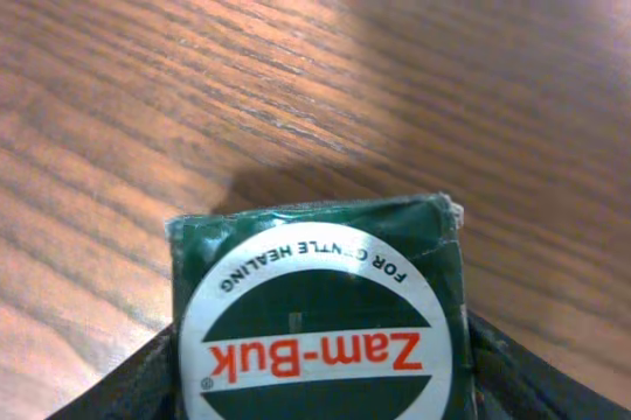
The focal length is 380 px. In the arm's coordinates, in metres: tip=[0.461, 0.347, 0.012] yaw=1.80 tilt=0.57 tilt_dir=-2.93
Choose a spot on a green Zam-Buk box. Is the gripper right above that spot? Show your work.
Green Zam-Buk box: pixel (314, 305)
Where the gripper would land: (310, 347)
Offset right in the picture: about 0.001 m
Offset up in the picture: about 0.013 m
Picture right, in the arm's axes = (cos(yaw), sin(yaw)) = (cos(1.80), sin(1.80)) = (-0.227, 0.974)
Picture up, in the arm's axes = (-sin(yaw), cos(yaw)) = (-0.974, -0.227)
Move = offset right * picture right + offset up * picture up = 0.001 * (-0.227, 0.974) + 0.013 * (-0.974, -0.227) = (-0.013, -0.002) m
New position = tip + move = (0.461, 0.347) + (-0.013, -0.002) = (0.448, 0.345) m
Length of the move = sqrt((-0.013)^2 + (-0.002)^2) = 0.013 m
Lined up (within 0.02 m)? 0.013 < 0.02, so yes
